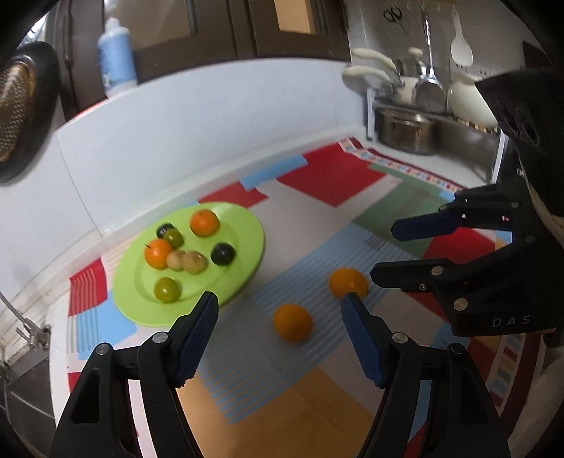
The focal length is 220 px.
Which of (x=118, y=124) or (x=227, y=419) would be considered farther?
(x=118, y=124)

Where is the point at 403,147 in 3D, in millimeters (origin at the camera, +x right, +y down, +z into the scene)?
(333, -247, 476)

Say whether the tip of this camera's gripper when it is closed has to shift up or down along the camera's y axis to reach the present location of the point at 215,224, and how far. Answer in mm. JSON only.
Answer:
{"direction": "up", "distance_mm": 55}

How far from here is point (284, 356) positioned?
0.161 meters

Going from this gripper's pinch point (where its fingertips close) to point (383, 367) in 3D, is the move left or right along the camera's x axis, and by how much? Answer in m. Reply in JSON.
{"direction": "right", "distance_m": 0.037}

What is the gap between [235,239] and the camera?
0.272 metres

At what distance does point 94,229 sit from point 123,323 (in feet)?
0.615

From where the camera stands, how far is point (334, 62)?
39.3 centimetres

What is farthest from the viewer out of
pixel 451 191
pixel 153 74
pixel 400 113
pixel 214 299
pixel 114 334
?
pixel 400 113

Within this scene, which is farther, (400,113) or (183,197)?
(400,113)

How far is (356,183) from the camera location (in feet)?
1.209

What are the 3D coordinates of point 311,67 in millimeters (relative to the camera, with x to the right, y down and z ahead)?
(71, -385, 370)

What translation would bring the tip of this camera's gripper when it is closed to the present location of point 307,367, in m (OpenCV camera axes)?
(0.022, 0.068, 0.020)

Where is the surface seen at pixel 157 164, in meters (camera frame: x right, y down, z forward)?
(-0.201, -0.123, 0.300)

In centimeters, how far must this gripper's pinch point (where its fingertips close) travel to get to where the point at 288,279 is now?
9.6

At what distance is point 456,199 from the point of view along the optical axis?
0.119 metres

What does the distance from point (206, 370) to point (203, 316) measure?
10.2cm

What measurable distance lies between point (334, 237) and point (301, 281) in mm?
78

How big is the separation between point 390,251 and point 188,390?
0.848 ft

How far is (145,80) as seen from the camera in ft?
0.827

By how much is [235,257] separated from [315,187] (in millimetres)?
201

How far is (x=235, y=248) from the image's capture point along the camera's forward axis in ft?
0.852

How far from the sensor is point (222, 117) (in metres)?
0.329

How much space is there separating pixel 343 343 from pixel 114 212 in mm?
377

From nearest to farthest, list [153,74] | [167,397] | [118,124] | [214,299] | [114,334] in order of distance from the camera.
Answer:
[167,397], [214,299], [114,334], [118,124], [153,74]

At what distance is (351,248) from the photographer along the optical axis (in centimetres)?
24.7

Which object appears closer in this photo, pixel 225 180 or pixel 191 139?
pixel 191 139
